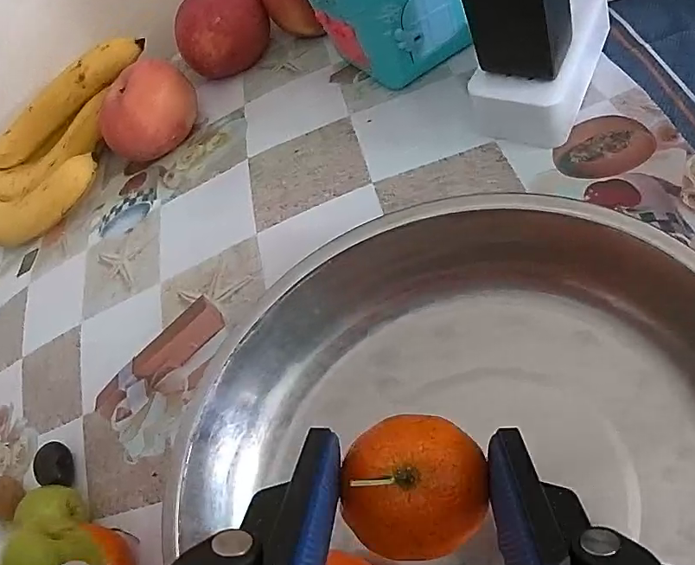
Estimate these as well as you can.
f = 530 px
1. closer to camera: the spot at column 602, row 427 or the spot at column 437, row 44?
spot at column 602, row 427
2. Distance of the spot at column 349, row 501 from the lens in mm?
116
3. depth from camera for the spot at column 585, row 343
I need it in mm.
186
4. Along the viewing direction, how far away is the spot at column 213, row 184 in mm?
316
